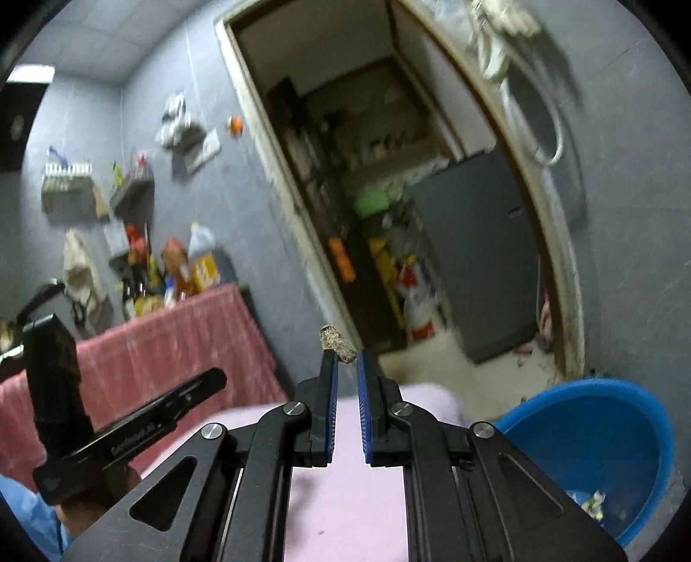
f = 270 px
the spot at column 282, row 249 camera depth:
0.771 m
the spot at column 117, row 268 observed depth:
0.794 m
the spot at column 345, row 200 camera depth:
1.559 m
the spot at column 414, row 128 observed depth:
1.690 m
